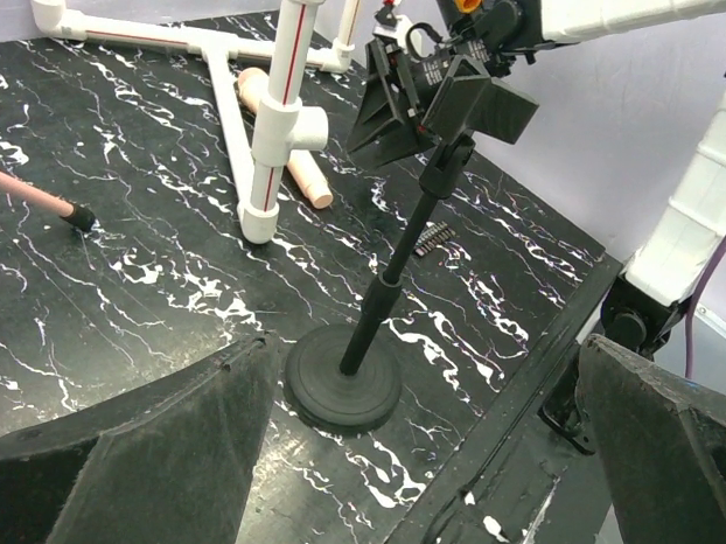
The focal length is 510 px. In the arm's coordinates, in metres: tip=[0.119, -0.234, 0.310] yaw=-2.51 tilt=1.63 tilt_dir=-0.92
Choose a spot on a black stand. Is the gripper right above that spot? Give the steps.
Black stand: pixel (343, 384)
Going straight down, the gripper lands: below the picture
Gap right in the picture: about 0.023 m
Gap up in the picture: about 0.153 m
Picture right, in the arm's axes = (cos(yaw), sin(yaw)) = (cos(-2.51), sin(-2.51)) = (-0.807, -0.590)
Picture up, in the arm's axes = (-sin(yaw), cos(yaw)) = (0.590, -0.807)
Move = gap right * picture right + gap up * picture up = 0.023 * (-0.807, -0.590) + 0.153 * (0.590, -0.807) = (0.072, -0.137) m
New position = tip + move = (0.119, -0.234) + (0.072, -0.137) = (0.191, -0.371) m
Length of the move = sqrt(0.072^2 + (-0.137)^2) = 0.155 m
Lined up (within 0.02 m)? 0.155 >= 0.02, so no
